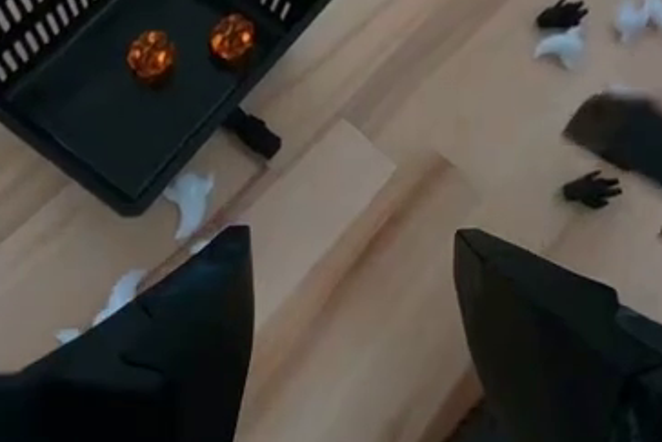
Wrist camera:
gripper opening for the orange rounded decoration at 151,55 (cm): 2.4
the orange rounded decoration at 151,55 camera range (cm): 29.7
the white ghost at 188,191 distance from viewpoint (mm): 288
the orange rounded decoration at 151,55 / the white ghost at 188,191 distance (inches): 2.8
